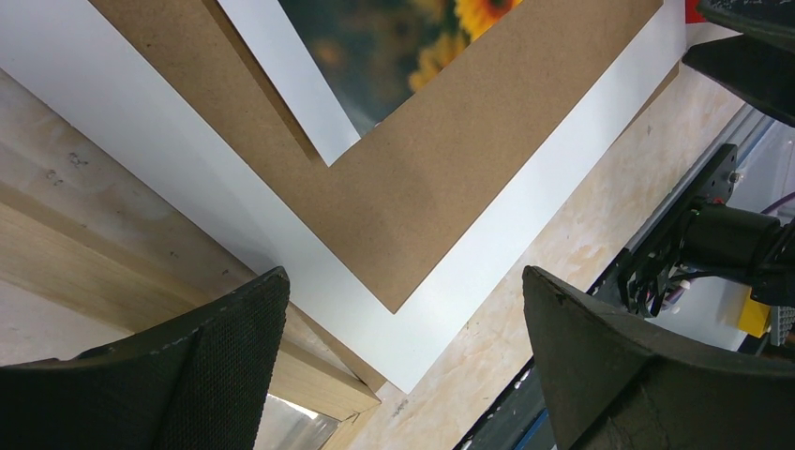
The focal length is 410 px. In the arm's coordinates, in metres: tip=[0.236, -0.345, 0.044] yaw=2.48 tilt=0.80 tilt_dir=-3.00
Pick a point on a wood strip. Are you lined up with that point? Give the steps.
Wood strip: at (62, 262)
Spot straight below the gripper: (362, 251)
Offset right in the image ≈ -0.095 m
Offset up in the image ≈ 0.023 m, after correcting for the viewing angle (in raw pixels, the point is below the landing spot)
Image right, in the arm's axes = (cos(yaw), sin(yaw)) = (cos(2.48), sin(2.48)) = (-0.789, 0.614)
Image up, in the arm's axes = (-sin(yaw), cos(yaw)) = (-0.614, -0.789)
Move = offset right × image right + offset up × image up = -0.095 × (-0.789, 0.614) + 0.023 × (-0.614, -0.789) = (0.061, -0.076) m
Goal = tip + move = (0.236, -0.345) + (0.061, -0.076) = (0.297, -0.421) m
Distance to move = √(0.061² + (-0.076)²) = 0.097 m
Lined up (within 0.02 m)? 0.097 ≥ 0.02, so no
